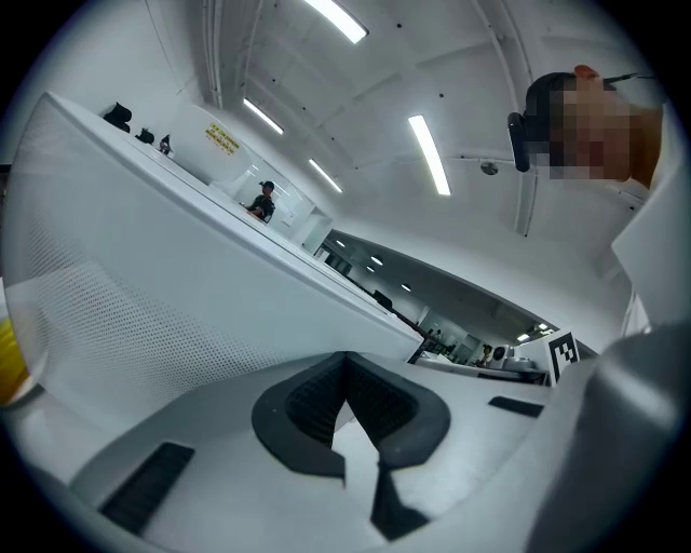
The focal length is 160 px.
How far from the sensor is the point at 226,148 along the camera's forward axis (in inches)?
4.08

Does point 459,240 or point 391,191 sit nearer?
point 459,240

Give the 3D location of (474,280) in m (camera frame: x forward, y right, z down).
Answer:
(2.502, 2.355, 0.111)

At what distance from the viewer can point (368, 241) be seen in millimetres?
4433

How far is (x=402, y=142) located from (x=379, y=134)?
21.53 inches

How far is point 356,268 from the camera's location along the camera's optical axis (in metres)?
5.94

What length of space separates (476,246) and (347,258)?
4.02m

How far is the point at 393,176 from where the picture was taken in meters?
3.77

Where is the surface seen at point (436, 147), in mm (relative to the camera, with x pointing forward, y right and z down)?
(1525, 1116, -1533)

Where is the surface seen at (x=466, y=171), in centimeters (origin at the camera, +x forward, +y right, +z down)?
(222.2, 218.6, -183.8)

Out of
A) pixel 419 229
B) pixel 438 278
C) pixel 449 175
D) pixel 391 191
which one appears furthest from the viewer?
pixel 438 278

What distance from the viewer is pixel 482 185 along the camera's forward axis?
2.21m

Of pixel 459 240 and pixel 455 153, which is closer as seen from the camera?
pixel 455 153

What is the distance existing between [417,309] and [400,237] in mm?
3070

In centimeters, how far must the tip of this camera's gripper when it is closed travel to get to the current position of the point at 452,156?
351.8

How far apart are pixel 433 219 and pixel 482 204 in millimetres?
1105

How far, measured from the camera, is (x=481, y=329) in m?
4.47

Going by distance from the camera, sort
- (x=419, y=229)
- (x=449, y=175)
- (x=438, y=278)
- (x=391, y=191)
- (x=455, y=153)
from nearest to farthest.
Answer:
(x=455, y=153) < (x=449, y=175) < (x=419, y=229) < (x=391, y=191) < (x=438, y=278)

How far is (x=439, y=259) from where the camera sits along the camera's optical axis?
3040 mm

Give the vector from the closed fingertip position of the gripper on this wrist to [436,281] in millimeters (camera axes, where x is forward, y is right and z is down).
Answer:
(5099, 3187, 196)

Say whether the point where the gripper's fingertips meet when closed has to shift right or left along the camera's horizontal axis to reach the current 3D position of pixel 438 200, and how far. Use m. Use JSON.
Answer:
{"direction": "right", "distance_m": 2.245}

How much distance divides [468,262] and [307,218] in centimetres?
482.1

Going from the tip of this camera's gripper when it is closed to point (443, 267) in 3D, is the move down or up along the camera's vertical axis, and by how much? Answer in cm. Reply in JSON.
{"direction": "up", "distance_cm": 18.9}

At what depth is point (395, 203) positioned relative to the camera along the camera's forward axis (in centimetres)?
427.1

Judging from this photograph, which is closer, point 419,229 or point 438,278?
point 419,229

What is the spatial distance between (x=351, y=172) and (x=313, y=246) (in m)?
2.74

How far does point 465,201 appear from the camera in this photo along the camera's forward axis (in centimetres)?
280.7
